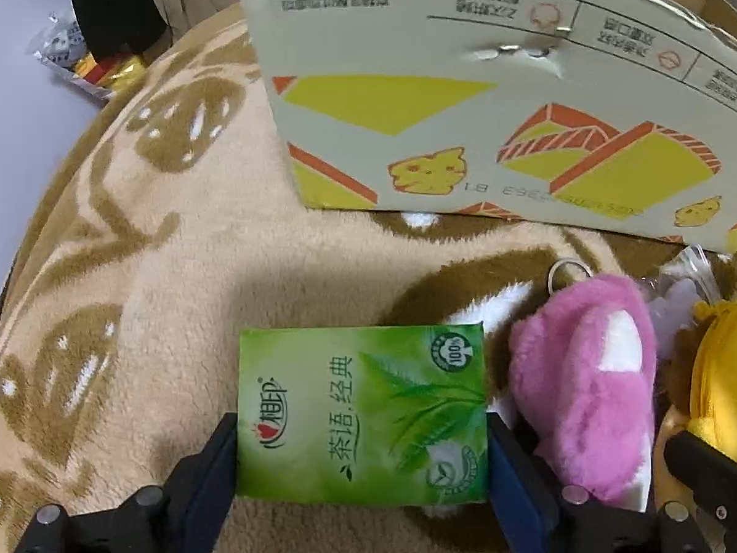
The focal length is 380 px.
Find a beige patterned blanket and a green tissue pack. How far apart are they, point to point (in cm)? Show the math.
Beige patterned blanket: at (170, 235), depth ≈ 16.8 cm
Green tissue pack: at (378, 413), depth ≈ 10.1 cm
Difference in the image plane ≈ 12.0 cm
Depth difference = 16.8 − 10.1 = 6.7 cm
Distance = √(difference in the image plane² + depth difference²) = √(12.0² + 6.7²) = 13.7 cm
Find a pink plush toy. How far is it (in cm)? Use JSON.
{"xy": [583, 358], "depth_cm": 7.9}
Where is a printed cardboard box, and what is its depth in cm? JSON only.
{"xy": [436, 71], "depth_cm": 8.5}
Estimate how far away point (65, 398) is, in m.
0.153
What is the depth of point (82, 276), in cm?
17.8
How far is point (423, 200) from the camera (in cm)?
14.4
